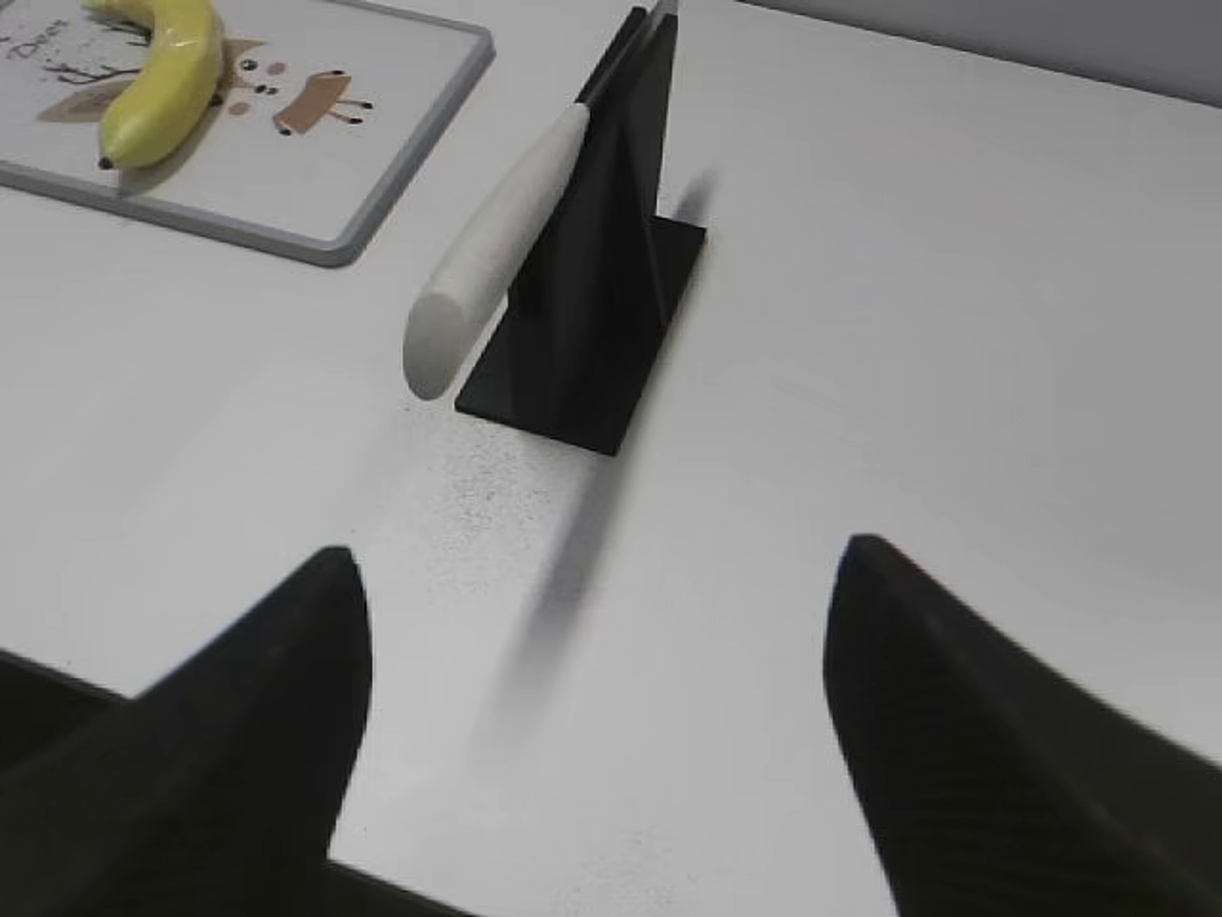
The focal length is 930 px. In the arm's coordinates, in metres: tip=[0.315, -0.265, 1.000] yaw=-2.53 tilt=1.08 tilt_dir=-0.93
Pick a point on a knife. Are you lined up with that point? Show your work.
Knife: at (501, 249)
Going straight down, the gripper lands: below the picture
Gap right in the picture: about -0.033 m
Gap up in the picture: about 0.157 m
Picture right, in the arm's axes = (cos(yaw), sin(yaw)) = (cos(-2.53), sin(-2.53)) = (-0.819, -0.574)
Picture up, in the arm's axes = (-sin(yaw), cos(yaw)) = (0.574, -0.819)
Move = gap right * picture right + gap up * picture up = -0.033 * (-0.819, -0.574) + 0.157 * (0.574, -0.819) = (0.117, -0.110) m
Target = tip + move = (0.315, -0.265) + (0.117, -0.110) = (0.432, -0.375) m
Length of the move = sqrt(0.117^2 + (-0.110)^2) = 0.161 m
Lined up (within 0.02 m)? 0.161 >= 0.02, so no
